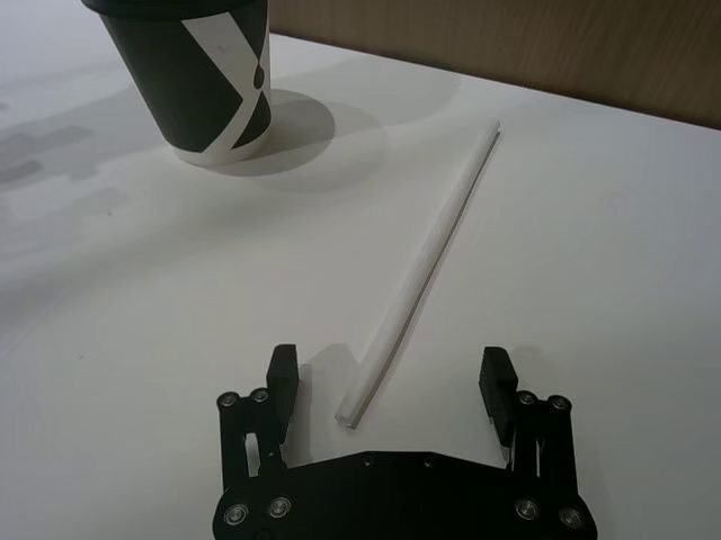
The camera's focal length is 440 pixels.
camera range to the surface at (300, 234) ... 0.230 meters
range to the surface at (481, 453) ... 0.163 meters
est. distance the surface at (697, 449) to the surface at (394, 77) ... 0.290 meters
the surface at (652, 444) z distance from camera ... 0.166 meters
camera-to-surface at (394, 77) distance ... 0.333 meters
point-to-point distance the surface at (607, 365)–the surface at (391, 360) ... 0.092 meters
